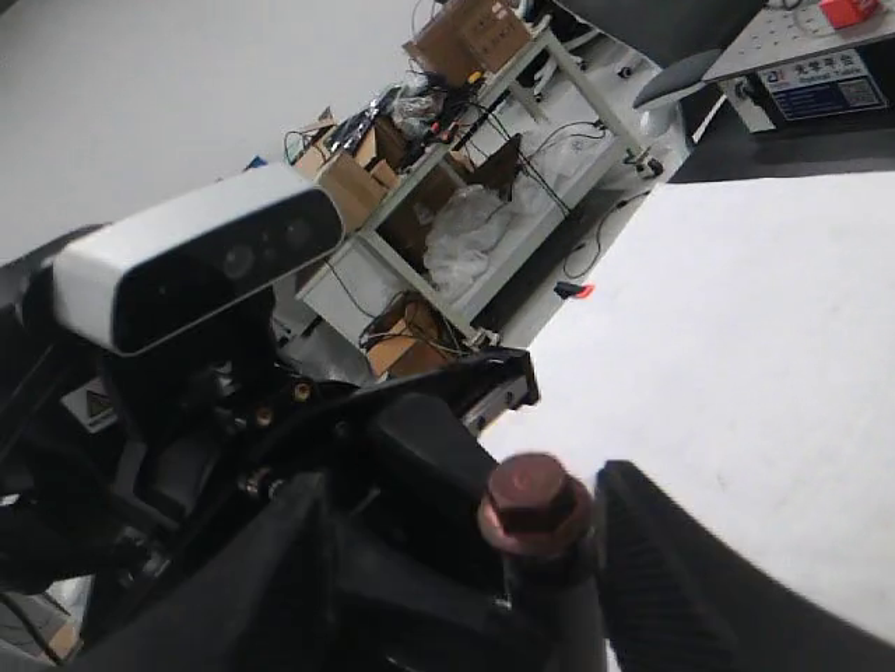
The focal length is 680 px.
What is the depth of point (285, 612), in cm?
9.2
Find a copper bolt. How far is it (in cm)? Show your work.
Position in the image: (536, 507)
Edge pixels: (534, 454), (534, 555)
Size in the image = 555 - 454 = 101 px
Actual size ≈ 1.7 cm
Depth = focal length · actual size / size in the image = 680 · 1.7 / 101 = 11.4 cm
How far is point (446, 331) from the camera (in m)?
2.503
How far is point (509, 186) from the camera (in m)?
2.582
